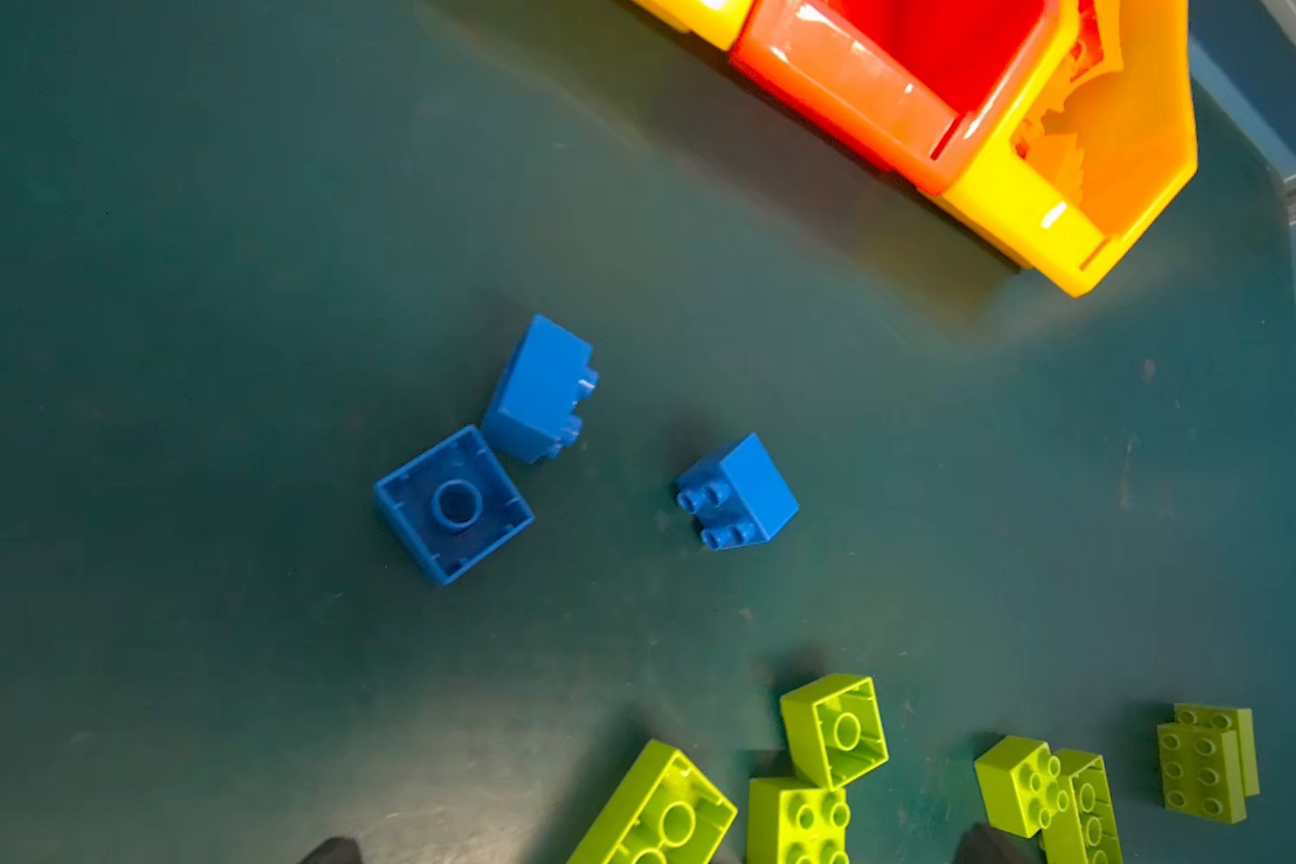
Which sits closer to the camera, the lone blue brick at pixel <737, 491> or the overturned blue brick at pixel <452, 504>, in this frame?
overturned blue brick
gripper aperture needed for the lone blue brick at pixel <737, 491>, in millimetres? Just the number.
35
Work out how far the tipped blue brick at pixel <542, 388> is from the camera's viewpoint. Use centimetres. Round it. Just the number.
17
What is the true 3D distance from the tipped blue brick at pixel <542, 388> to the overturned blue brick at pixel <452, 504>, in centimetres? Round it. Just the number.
4
